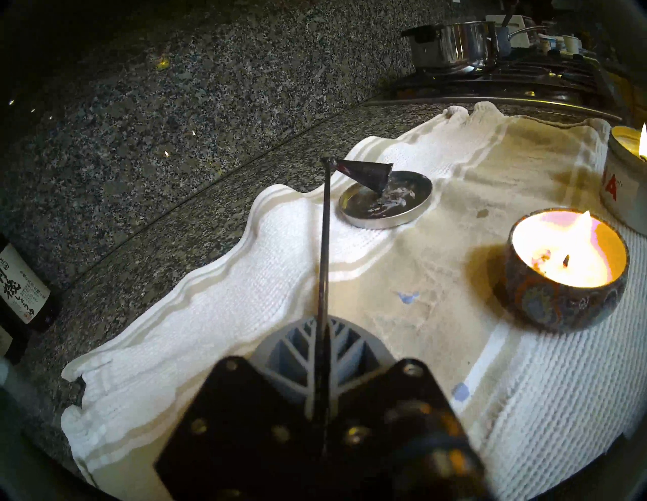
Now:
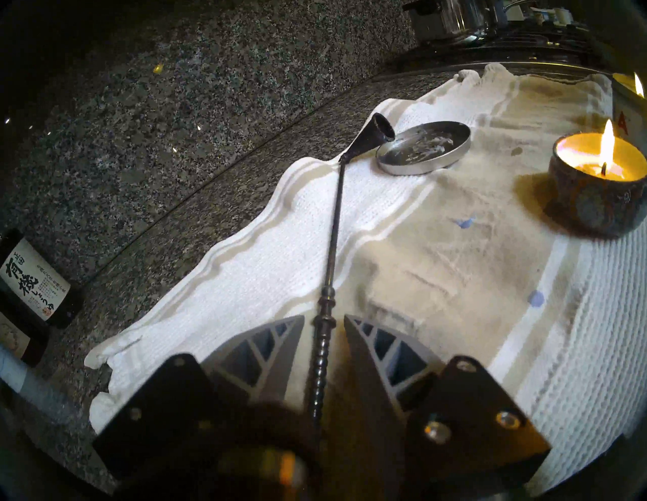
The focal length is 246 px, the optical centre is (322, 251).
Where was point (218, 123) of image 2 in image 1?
[205, 139]
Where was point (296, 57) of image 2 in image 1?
[290, 76]
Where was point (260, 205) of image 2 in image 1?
[232, 235]
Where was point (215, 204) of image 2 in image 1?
[192, 224]
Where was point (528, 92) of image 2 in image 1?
[514, 137]
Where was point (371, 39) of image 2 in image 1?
[369, 62]
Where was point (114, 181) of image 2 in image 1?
[97, 192]
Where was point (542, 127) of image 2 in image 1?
[518, 185]
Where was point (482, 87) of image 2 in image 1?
[467, 128]
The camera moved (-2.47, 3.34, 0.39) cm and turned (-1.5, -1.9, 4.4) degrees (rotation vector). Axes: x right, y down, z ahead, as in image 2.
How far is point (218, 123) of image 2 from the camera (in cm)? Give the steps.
Same point in image 1: (205, 139)
Lens distortion: too large to triangulate
Depth: about 41.3 cm
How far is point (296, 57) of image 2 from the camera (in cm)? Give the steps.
Same point in image 1: (290, 76)
Lens distortion: too large to triangulate
Depth: about 46.0 cm
